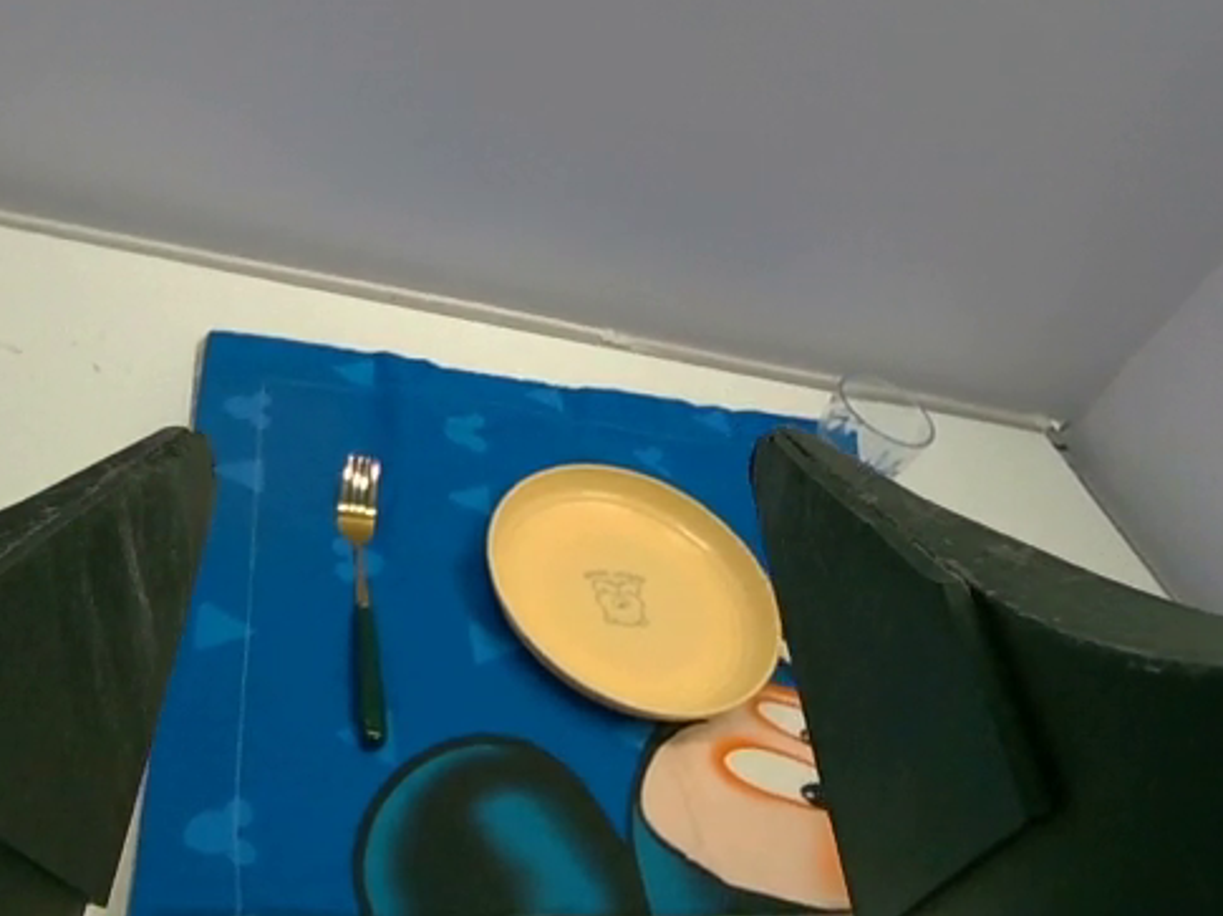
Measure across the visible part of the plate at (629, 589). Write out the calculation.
Real size: about 19.6 cm
Edges: (522, 482), (743, 703)
Size in pixels = sqrt((743 - 522)^2 + (703 - 482)^2) = 313 px
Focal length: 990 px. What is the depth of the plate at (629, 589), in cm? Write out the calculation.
Depth = focal length * real size / size in pixels = 990 * 19.6 / 313 = 62.0 cm
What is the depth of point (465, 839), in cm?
48.1
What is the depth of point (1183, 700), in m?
0.053
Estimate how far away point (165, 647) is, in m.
0.127
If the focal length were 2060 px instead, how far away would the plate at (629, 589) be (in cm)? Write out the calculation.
Depth = focal length * real size / size in pixels = 2060 * 19.6 / 313 = 129.0 cm
